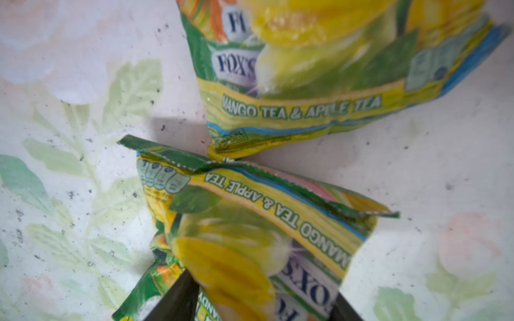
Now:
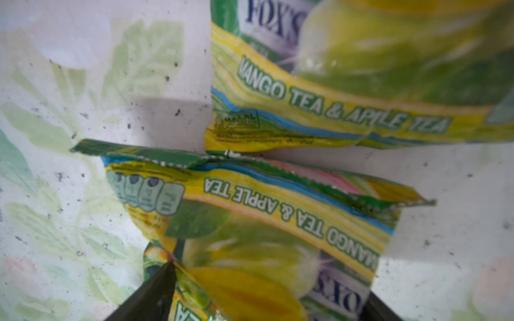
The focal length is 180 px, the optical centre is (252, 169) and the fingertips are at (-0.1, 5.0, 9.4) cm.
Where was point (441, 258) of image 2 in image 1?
[402, 224]
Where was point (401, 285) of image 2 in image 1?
[374, 255]
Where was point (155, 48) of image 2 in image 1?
[141, 80]
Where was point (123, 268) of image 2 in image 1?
[128, 273]
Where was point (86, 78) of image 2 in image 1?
[89, 111]
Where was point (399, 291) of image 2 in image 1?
[373, 261]
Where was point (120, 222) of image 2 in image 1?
[123, 229]
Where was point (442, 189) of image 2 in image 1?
[387, 162]
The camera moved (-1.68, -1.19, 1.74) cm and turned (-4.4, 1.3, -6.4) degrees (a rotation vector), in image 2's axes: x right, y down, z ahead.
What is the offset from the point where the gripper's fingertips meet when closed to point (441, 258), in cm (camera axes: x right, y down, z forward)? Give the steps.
Same point in image 1: (402, 224)
Lens distortion: small
With the camera's turn undone = (402, 224) rotated by (4.4, -1.3, 6.4) degrees = (386, 224)
Parallax in x = 386 - 441 = -55 px
Pixels from centre = 386 - 252 = 134 px
Depth = (focal length × move right - pixels from centre × move ahead) / parallax = (180 × (-1.68) - 134 × 1.74) / (-55) = (-302.4 - 233.16) / (-55) = -535.56 / (-55) = 9.7 cm
Right of the camera ≈ 10.3 cm
Down from the camera ≈ 4.5 cm
From the fingertips = (right, down, depth) - fingertips = (10.3, 4.5, 9.7) - (-0.1, 5.0, 9.4) = (10.4, -0.5, 0.3) cm
Would the fingertips close on that exact spot? no
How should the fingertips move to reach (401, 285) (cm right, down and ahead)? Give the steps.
Same point in image 1: (374, 255)
Lens distortion: small
With the camera's turn undone = (374, 255) rotated by (4.4, -1.3, 6.4) degrees = (355, 250)
Parallax in x = 355 - 401 = -46 px
Pixels from centre = 355 - 252 = 103 px
Depth = (focal length × move right - pixels from centre × move ahead) / parallax = (180 × (-1.68) - 103 × 1.74) / (-46) = (-302.4 - 179.22) / (-46) = -481.62 / (-46) = 10.5 cm
Right of the camera ≈ 8.8 cm
Down from the camera ≈ 6.3 cm
From the fingertips = (right, down, depth) - fingertips = (8.8, 6.3, 10.5) - (-0.1, 5.0, 9.4) = (8.9, 1.3, 1.1) cm
Would the fingertips close on that exact spot? no
